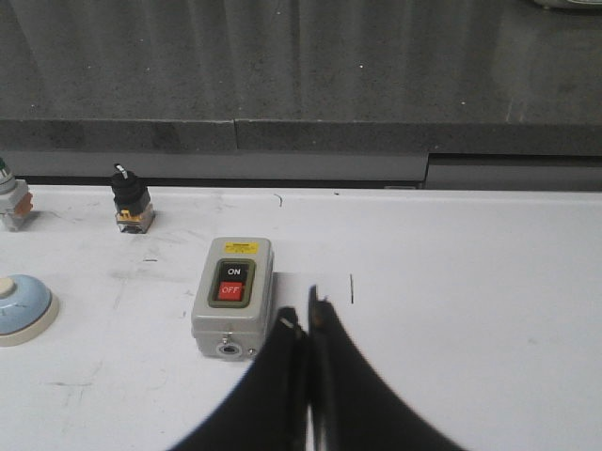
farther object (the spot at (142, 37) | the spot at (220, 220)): The spot at (142, 37)
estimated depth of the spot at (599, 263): 46 cm
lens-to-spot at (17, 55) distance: 69 cm
